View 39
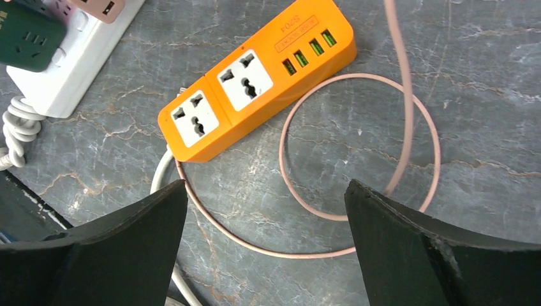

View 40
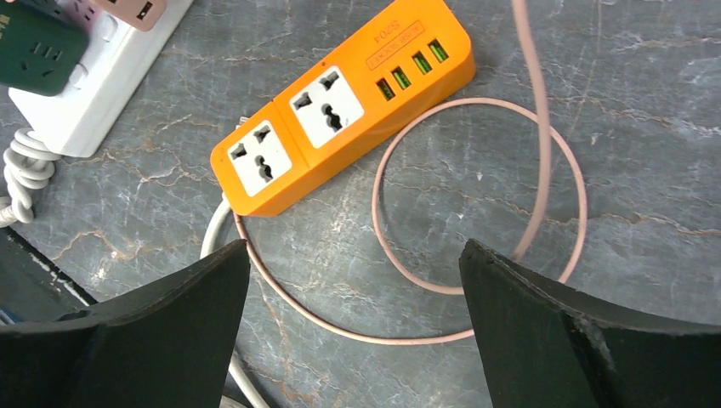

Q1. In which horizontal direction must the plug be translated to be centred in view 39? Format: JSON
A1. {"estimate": "right"}

